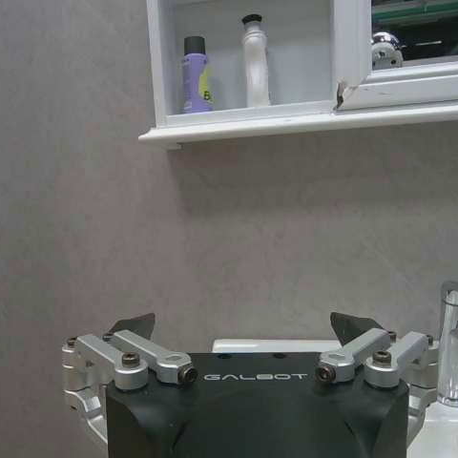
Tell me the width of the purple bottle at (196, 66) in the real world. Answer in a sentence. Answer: It measures about 4.0 cm.
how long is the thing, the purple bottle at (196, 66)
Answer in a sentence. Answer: It's about 11.7 cm long.
